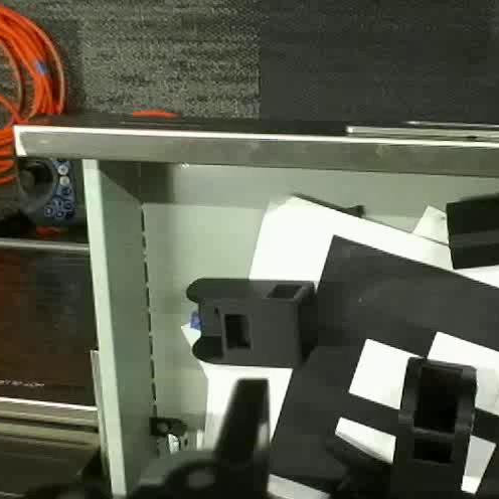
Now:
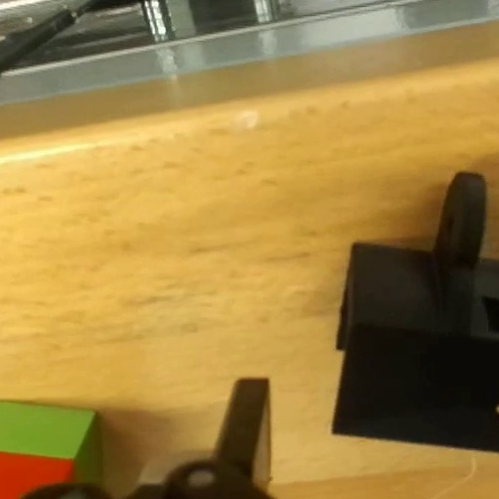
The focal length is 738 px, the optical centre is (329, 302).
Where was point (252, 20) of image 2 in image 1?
out of view
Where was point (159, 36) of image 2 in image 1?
out of view
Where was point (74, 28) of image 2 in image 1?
out of view
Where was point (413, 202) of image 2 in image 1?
out of view
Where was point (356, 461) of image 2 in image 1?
out of view
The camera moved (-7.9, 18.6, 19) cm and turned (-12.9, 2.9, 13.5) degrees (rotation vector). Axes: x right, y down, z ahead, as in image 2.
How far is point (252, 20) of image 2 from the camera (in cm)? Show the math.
Match in image 1: out of view, so can't triangulate
Estimated depth ≈ 23.9 cm
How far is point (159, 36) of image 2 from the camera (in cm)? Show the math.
Match in image 1: out of view, so can't triangulate
Estimated depth ≈ 24.2 cm
